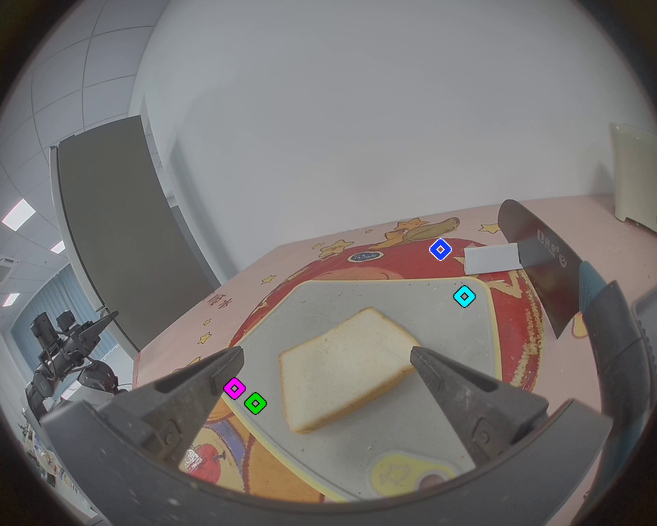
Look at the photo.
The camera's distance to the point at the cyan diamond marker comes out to 136mm.
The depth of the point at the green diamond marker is 118mm.
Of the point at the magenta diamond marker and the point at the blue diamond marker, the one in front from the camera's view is the point at the magenta diamond marker.
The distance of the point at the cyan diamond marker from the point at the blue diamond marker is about 109mm.
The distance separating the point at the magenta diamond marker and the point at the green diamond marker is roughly 37mm.
